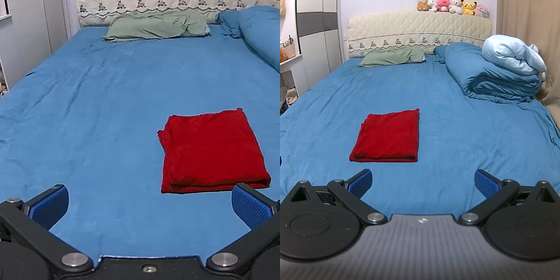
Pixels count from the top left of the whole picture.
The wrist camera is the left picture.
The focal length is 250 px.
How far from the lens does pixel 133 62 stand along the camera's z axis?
1110 mm

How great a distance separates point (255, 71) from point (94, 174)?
0.80 metres

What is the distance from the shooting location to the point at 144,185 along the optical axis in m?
0.51

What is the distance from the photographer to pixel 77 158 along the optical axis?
59.0 centimetres

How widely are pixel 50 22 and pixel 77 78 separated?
0.94 m

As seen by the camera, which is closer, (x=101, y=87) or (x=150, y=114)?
(x=150, y=114)

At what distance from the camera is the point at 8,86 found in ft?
3.81

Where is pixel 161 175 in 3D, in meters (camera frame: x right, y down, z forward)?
(0.046, 0.075, 0.530)

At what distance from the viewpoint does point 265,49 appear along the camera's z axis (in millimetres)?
969

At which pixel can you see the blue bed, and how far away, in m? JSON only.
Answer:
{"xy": [91, 110], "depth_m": 0.778}

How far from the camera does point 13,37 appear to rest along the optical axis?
45.65 inches

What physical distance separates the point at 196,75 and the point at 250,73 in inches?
9.08

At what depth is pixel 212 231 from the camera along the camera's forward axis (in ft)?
1.32

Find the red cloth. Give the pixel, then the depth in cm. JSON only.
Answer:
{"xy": [212, 153], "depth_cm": 56.2}

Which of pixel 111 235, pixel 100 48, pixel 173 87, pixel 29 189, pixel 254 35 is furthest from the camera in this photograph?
pixel 100 48

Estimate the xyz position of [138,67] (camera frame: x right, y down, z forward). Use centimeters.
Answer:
(-0.9, -30.7, 104.4)

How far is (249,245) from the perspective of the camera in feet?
0.22

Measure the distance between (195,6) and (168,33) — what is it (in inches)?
18.34

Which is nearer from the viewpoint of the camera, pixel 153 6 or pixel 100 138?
pixel 100 138
